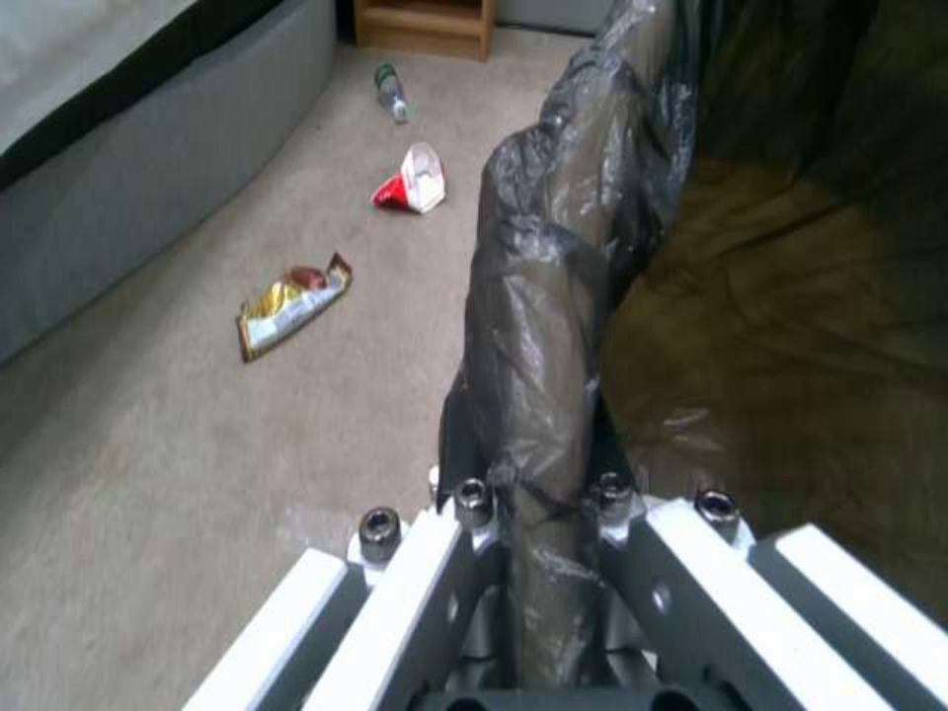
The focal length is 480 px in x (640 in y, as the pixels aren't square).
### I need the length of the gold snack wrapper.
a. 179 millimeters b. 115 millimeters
a

